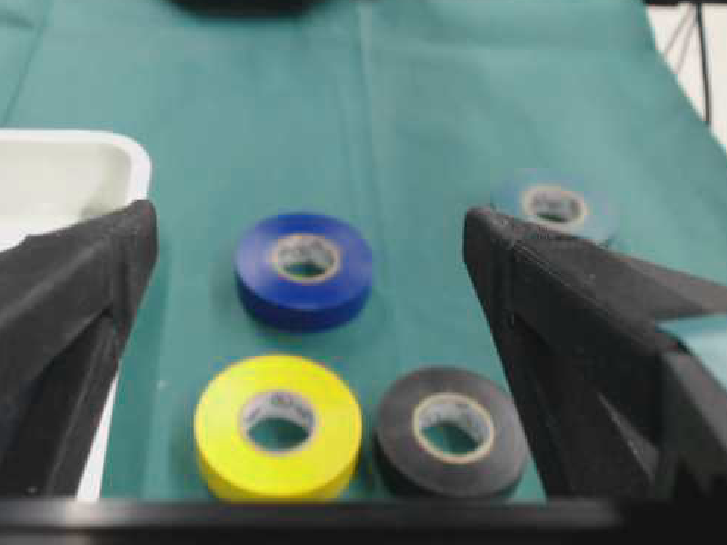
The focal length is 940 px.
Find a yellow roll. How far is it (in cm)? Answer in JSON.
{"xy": [290, 389], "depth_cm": 43.8}
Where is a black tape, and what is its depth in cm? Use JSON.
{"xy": [427, 396], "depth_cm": 43.7}
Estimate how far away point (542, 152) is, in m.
0.625
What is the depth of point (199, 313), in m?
0.495
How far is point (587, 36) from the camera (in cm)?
75.3
